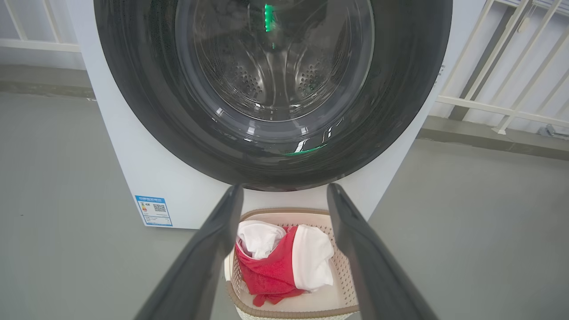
Need depth of pixel column 148, row 154 from the camera. In centimetres, please.
about 40.9 centimetres
How far is pixel column 122, row 198 from where the picture was taken in centimetres?
about 58.9 centimetres
Which is closer to where the photo was taken from, pixel column 326, row 273 or pixel column 249, row 16?
pixel column 249, row 16
Tell me the depth offset from pixel column 428, row 225 to pixel column 503, row 46. In centimetres, please.
about 28.1 centimetres
